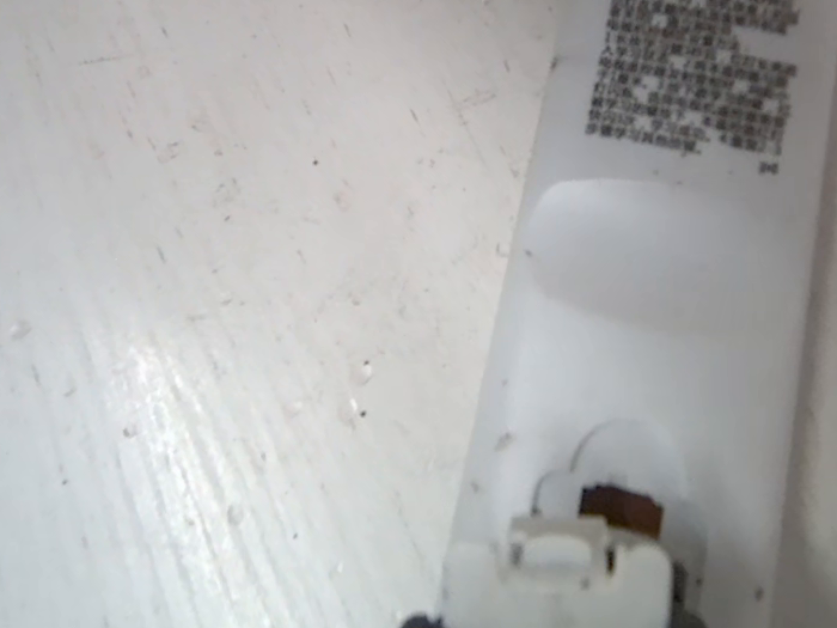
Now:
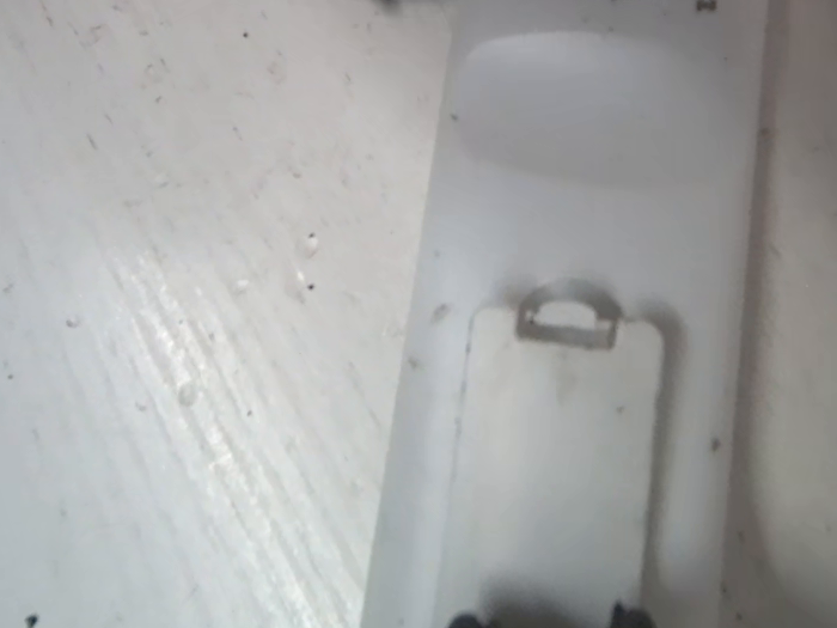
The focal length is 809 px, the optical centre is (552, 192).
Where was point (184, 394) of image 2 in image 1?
[232, 512]
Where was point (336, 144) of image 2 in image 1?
[396, 275]
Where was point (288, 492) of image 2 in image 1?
[328, 618]
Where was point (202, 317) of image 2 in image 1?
[256, 436]
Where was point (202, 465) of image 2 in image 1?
[246, 585]
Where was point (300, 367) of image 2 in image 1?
[348, 493]
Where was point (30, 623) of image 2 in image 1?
out of view
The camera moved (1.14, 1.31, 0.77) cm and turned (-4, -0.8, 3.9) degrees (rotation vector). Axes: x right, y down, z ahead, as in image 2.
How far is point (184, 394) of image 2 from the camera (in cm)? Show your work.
Same point in image 1: (232, 512)
Lens distortion: small, but non-square pixels can throw off triangulation
Estimated depth ≈ 12.9 cm
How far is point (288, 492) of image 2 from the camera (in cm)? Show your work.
Same point in image 1: (328, 618)
Lens distortion: small, but non-square pixels can throw off triangulation
Estimated depth ≈ 12.6 cm
